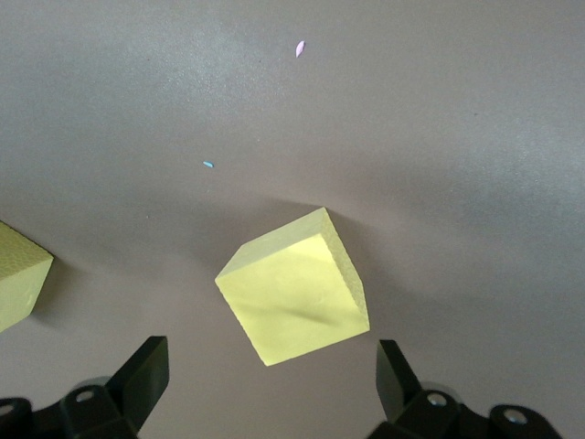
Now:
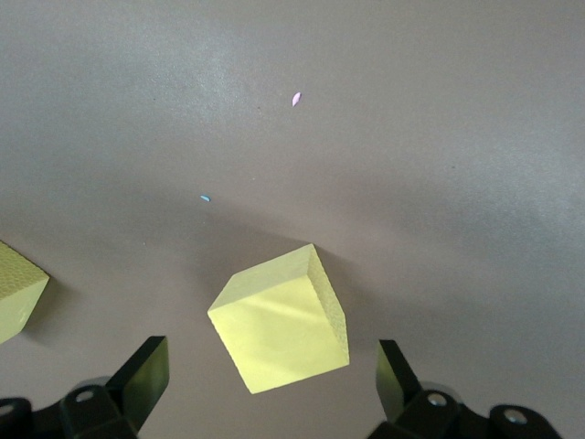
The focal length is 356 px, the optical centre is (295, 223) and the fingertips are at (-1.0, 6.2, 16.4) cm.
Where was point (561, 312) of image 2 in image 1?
out of view
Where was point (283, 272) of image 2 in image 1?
[294, 235]
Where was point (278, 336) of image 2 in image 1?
[291, 302]
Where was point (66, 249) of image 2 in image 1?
[68, 227]
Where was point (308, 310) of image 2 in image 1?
[323, 273]
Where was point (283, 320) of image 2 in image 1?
[296, 285]
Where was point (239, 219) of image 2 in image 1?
[246, 185]
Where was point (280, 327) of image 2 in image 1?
[293, 294]
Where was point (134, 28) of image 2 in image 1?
out of view
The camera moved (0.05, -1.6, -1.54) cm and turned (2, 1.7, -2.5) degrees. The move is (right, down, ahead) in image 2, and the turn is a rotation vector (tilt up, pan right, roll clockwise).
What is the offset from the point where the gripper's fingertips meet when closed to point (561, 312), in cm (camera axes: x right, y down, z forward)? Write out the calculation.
In image 1: out of view, so can't triangulate
Depth by eye ≈ 24.1 cm
Right of the camera ≈ 18.3 cm
Down from the camera ≈ 6.1 cm
From the fingertips = (right, down, depth) − fingertips = (18.3, 6.1, 24.1) − (-1.0, 6.2, 16.4) = (19.3, -0.1, 7.7) cm
Would closing now pinch that exact spot? no
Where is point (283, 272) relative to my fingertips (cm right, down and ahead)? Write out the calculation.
In image 1: (294, 235)
Lens distortion: small
With the camera's turn undone = (294, 235) rotated by (-2, -1.7, 2.5) degrees = (283, 247)
Parallax in y = 247 − 272 = -25 px
Pixels from centre = 247 − 223 = 24 px
Depth = (focal length × move down − pixels from centre × move ahead) / parallax = (356 × (-1.6) − 24 × (-1.54)) / (-25) = (-569.6 − (-36.96)) / (-25) = -532.64 / (-25) = 21.3 cm
Right of the camera = (x − centre x) × depth / focal length = (283 − 295) × 21.3 / 356 = -0.7 cm
Down from the camera = (y − centre y) × depth / focal length = (272 − 223) × 21.3 / 356 = 2.9 cm
From the fingertips = (right, down, depth) − fingertips = (-0.7, 2.9, 21.3) − (-1.0, 6.2, 16.4) = (0.3, -3.3, 4.9) cm
Would closing now pinch that exact spot? no
